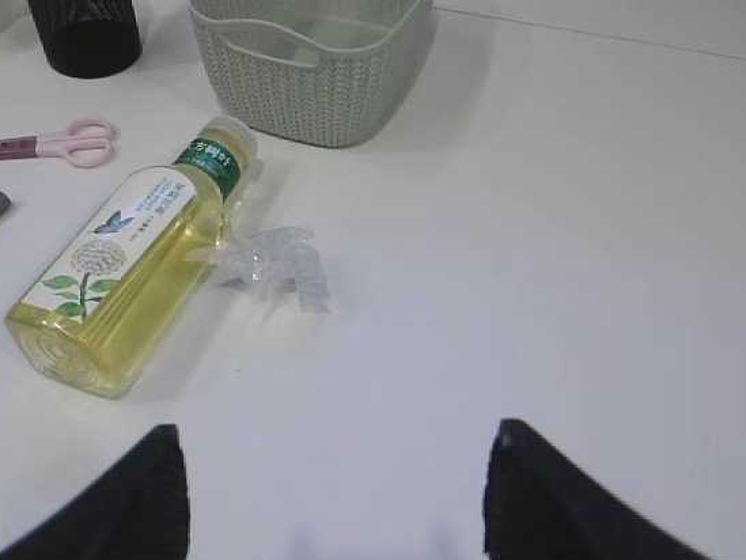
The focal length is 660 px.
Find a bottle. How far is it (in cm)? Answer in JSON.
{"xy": [89, 325], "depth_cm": 33.5}
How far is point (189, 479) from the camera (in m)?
0.349
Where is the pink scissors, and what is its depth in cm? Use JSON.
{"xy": [71, 142], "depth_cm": 50.0}
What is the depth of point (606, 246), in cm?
45.4
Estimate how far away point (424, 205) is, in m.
0.477
